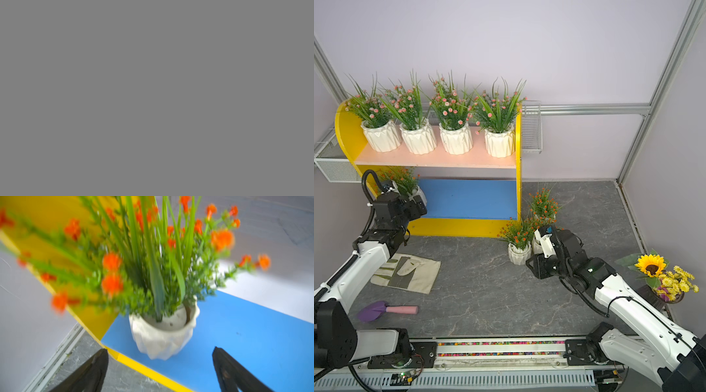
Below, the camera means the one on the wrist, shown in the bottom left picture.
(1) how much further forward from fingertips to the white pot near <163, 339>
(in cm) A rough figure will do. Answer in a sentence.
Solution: The along-axis distance from the fingertips to the white pot near <163, 339> works out to 2 centimetres.
